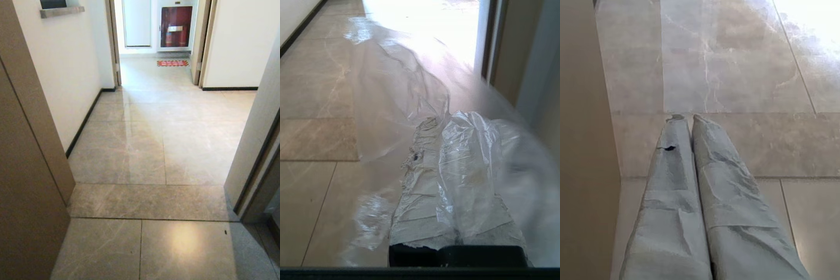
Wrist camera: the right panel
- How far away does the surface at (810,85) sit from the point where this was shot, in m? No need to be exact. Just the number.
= 1.3
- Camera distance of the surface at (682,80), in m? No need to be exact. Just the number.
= 1.3
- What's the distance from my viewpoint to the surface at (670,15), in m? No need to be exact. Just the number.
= 1.6
